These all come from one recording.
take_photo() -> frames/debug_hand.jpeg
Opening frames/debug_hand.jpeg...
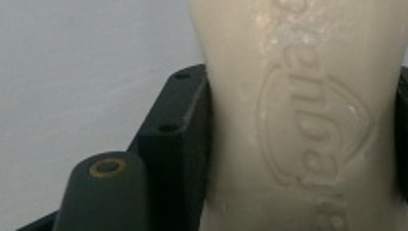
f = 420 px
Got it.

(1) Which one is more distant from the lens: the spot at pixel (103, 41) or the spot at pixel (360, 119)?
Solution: spot at pixel (103, 41)
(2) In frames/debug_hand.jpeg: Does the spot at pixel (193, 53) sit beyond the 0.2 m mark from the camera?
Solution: no
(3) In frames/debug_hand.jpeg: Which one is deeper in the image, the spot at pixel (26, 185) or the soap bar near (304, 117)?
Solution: spot at pixel (26, 185)
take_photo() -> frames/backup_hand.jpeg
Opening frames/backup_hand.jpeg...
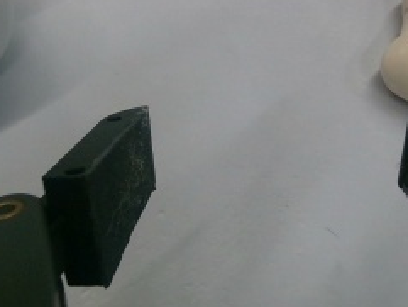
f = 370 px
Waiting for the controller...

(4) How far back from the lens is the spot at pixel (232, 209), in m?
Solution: 0.164
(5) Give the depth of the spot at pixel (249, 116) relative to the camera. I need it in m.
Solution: 0.184
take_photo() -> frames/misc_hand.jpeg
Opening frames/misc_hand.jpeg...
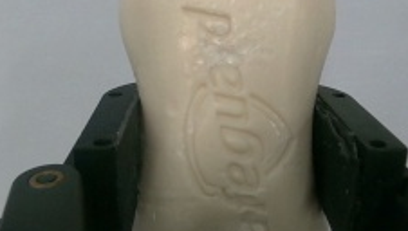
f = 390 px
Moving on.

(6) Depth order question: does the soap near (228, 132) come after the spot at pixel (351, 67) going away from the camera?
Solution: no
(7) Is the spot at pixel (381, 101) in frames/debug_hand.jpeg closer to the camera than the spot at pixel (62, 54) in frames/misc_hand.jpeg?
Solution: yes
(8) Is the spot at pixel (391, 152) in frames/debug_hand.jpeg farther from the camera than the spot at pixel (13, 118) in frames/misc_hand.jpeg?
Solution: no
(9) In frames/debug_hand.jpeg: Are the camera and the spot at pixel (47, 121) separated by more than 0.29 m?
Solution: no
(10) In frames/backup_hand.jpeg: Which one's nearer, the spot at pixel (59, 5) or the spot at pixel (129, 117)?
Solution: spot at pixel (129, 117)
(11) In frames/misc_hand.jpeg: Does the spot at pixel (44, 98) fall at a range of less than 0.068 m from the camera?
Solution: no
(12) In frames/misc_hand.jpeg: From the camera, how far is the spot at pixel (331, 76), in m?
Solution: 0.172
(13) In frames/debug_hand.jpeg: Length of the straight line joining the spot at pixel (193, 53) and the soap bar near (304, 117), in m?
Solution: 0.050
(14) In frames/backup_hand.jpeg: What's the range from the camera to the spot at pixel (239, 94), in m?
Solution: 0.189
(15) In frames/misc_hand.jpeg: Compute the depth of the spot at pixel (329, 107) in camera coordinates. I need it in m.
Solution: 0.086
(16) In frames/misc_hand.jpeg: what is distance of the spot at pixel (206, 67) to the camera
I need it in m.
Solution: 0.072
